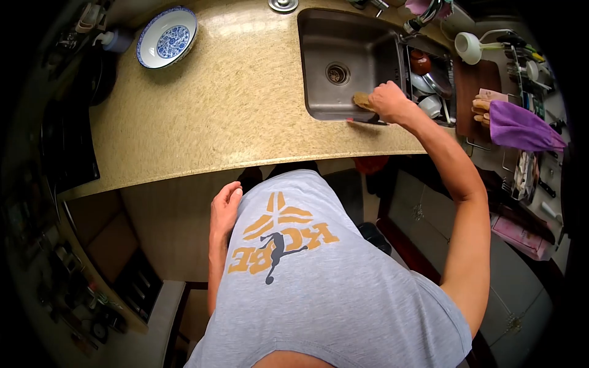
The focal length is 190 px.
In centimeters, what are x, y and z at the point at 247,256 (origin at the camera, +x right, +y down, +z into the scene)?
(-6.8, 11.1, 29.8)

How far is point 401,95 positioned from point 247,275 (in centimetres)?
42.7

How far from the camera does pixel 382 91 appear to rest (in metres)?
0.32

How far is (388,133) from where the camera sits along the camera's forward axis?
0.54 m

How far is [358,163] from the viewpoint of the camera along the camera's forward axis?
3.690 ft

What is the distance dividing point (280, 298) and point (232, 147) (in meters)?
0.44

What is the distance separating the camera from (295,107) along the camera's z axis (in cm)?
49.3

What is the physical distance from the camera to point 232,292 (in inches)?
9.43

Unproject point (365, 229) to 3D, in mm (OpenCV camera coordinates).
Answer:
(659, 332, 1483)

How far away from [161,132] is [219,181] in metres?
0.82

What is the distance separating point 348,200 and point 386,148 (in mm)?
969

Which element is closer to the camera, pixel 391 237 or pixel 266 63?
pixel 266 63

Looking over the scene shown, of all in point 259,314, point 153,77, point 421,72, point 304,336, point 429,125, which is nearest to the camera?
point 304,336

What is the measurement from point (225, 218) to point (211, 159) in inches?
8.40

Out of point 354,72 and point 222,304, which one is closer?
point 222,304

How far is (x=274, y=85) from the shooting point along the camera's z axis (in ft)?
1.52

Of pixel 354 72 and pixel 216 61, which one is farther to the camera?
pixel 354 72

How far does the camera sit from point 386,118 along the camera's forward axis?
32.7 centimetres

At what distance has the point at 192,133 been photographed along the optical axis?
490 mm

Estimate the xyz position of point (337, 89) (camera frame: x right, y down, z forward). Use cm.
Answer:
(19.7, -39.8, 65.5)

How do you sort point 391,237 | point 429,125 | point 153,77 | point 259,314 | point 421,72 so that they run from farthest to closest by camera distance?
point 391,237 > point 421,72 > point 153,77 > point 429,125 > point 259,314

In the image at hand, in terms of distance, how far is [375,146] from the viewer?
55.9 centimetres

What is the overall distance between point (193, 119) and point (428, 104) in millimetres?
854
